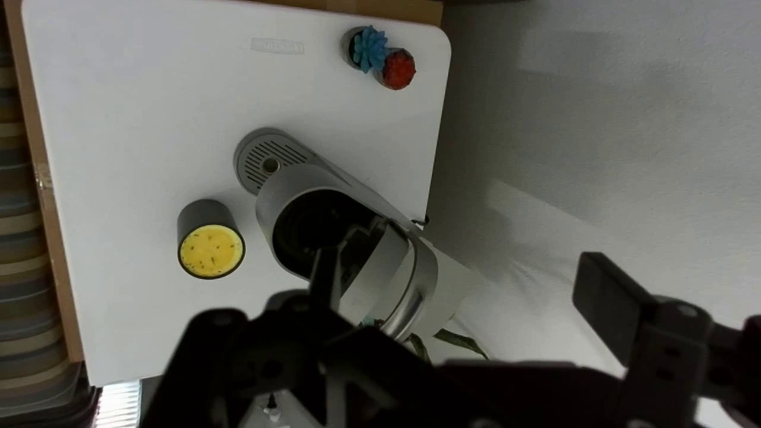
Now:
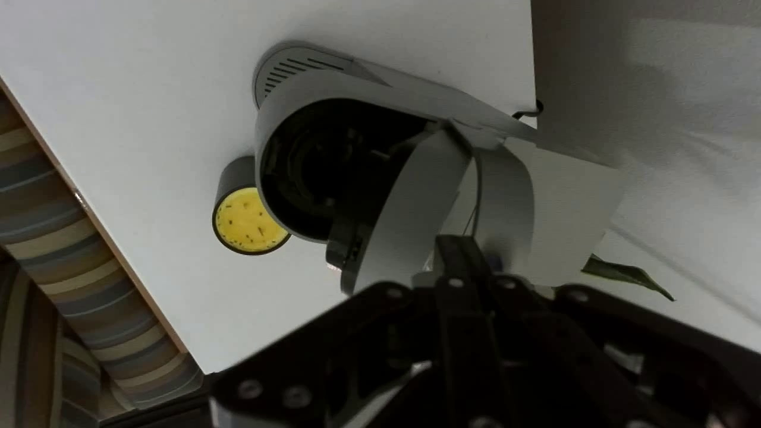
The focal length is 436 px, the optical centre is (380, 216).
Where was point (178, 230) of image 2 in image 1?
[127, 245]
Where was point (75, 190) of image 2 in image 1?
[44, 187]
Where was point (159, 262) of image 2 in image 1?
[97, 268]
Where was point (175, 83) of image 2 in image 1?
[178, 133]
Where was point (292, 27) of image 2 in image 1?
[278, 120]
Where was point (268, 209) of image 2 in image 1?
[271, 246]
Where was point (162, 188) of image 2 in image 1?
[129, 207]
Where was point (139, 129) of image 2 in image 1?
[133, 157]
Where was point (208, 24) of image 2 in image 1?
[220, 101]
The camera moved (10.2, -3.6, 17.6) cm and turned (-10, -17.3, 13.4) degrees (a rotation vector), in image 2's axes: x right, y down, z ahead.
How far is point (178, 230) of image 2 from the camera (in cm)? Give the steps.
In image 1: (127, 245)
Lens distortion: small
Without the rotation = (127, 245) rotated by (10, 17.3, -13.4) degrees = (284, 207)
Disparity in x = 284 - 178 = 106 px
Pixels from centre = 284 - 380 = -96 px
Depth = (focal length × move right - pixels from centre × move ahead) / disparity = (436 × 10.2 - (-96) × 17.6) / 106 = (4447.2 - (-1689.6)) / 106 = 6136.8 / 106 = 57.9 cm
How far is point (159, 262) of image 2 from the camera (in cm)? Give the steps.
In image 1: (97, 268)
Lens distortion: small
Without the rotation = (97, 268) rotated by (10, 17.3, -13.4) degrees = (267, 231)
Disparity in x = 267 - 159 = 108 px
Pixels from centre = 267 - 380 = -113 px
Depth = (focal length × move right - pixels from centre × move ahead) / disparity = (436 × 10.2 - (-113) × 17.6) / 108 = (4447.2 - (-1988.8)) / 108 = 6436 / 108 = 59.6 cm
